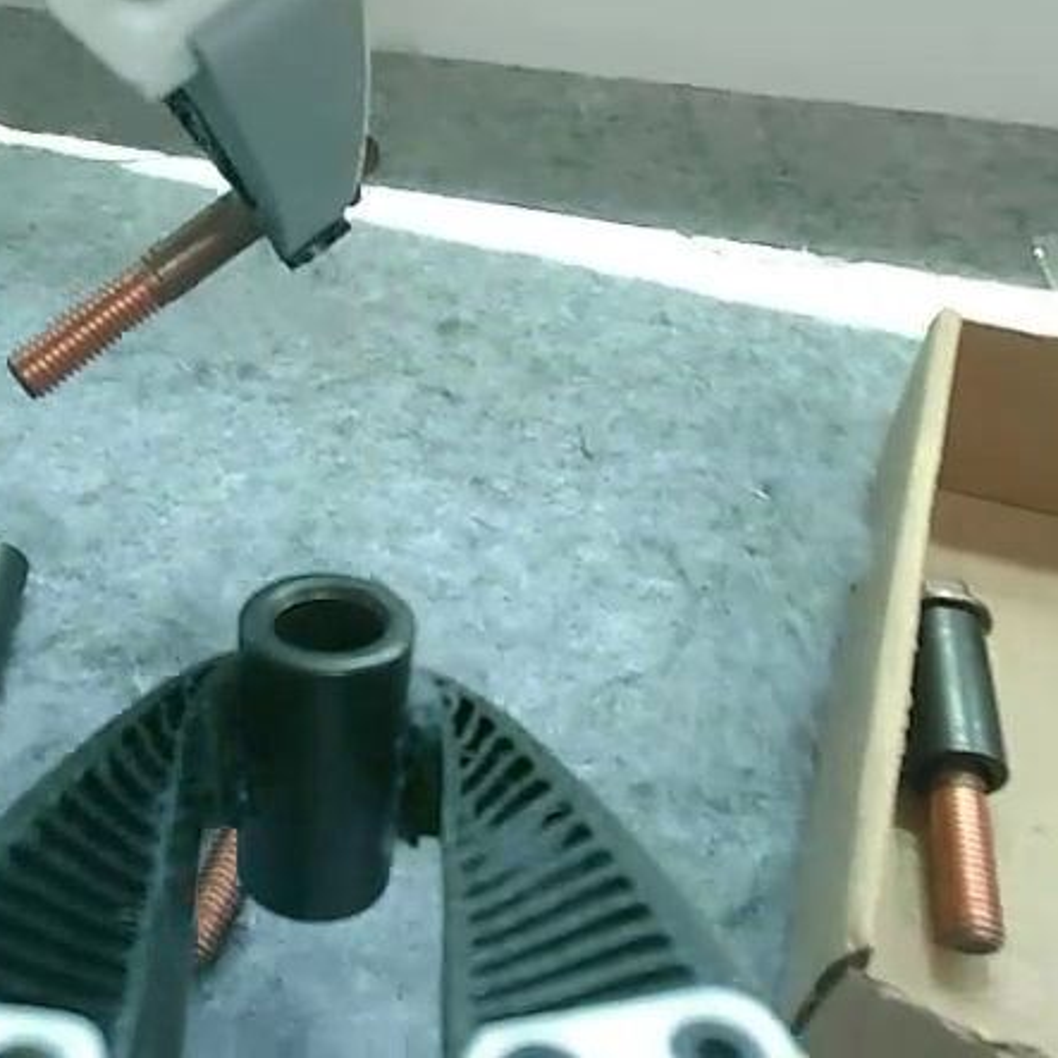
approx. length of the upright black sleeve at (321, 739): 40 millimeters
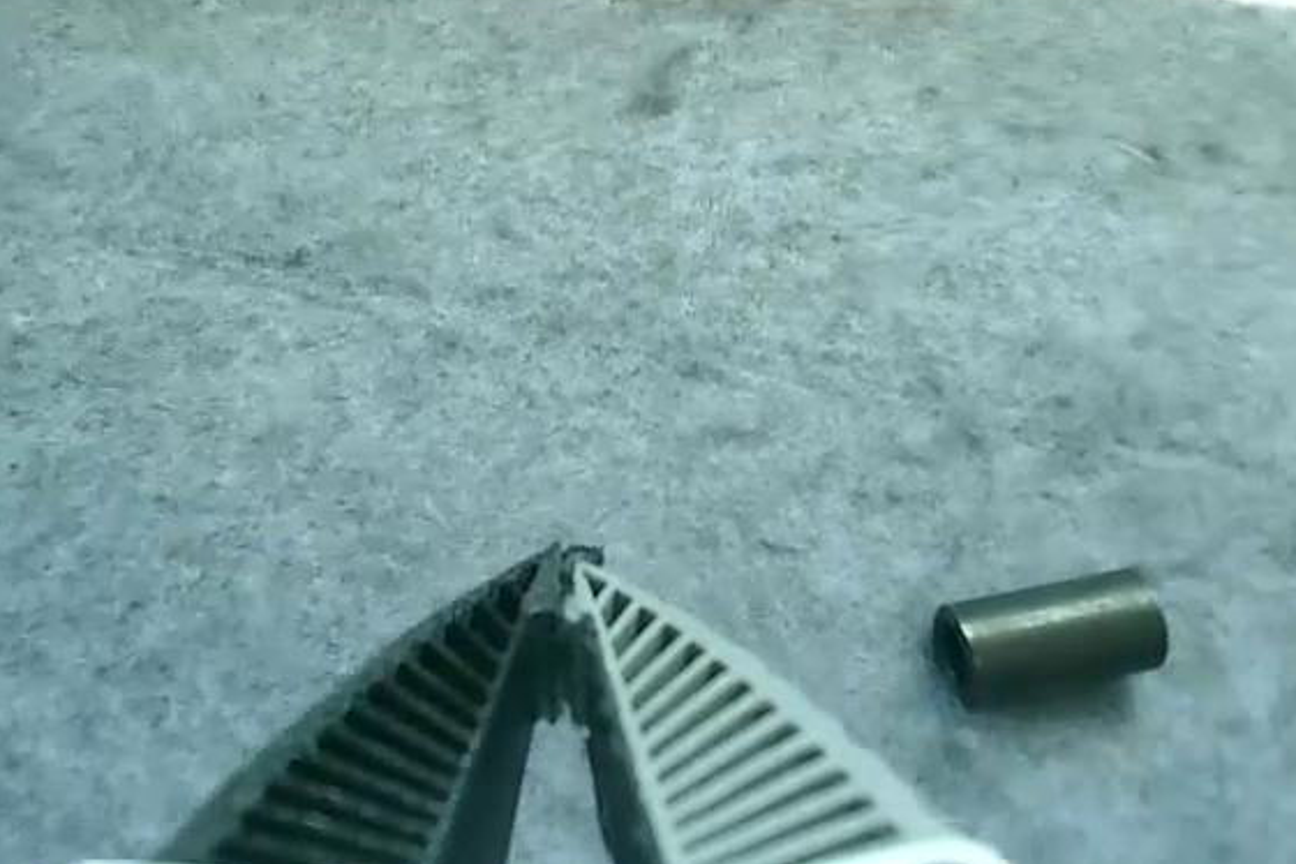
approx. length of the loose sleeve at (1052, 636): 37 millimeters
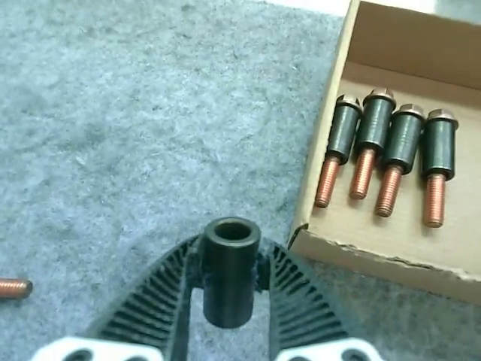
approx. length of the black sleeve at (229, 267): 40 millimeters
